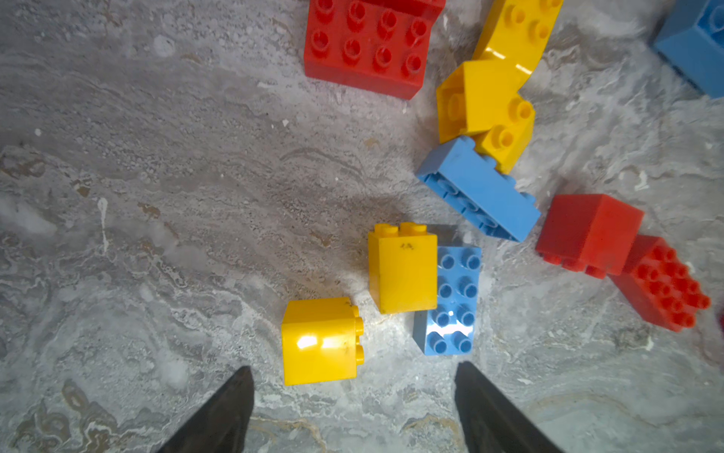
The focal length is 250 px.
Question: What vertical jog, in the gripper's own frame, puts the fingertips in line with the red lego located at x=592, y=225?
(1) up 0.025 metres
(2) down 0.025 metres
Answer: 1

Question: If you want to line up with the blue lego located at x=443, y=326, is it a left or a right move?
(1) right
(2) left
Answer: 1

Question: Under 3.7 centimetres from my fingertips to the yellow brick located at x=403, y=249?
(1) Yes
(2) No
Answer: 2

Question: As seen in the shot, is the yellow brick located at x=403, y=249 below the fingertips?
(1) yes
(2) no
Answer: 2

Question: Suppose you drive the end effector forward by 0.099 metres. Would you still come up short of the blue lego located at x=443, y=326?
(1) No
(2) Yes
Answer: 1

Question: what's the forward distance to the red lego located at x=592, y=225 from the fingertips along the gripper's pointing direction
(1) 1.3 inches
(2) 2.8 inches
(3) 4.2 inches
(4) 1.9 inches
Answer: 2

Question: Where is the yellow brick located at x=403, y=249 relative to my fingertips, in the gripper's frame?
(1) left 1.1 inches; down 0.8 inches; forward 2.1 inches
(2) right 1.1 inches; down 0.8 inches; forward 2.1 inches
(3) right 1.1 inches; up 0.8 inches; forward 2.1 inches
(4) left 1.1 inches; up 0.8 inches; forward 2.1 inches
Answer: 3

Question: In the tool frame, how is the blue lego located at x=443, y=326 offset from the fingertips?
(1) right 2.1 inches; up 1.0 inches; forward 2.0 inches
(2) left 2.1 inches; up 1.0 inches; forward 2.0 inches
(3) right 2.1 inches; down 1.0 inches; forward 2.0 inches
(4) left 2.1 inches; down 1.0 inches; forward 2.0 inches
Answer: 3

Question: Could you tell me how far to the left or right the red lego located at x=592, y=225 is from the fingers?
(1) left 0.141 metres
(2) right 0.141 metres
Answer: 2

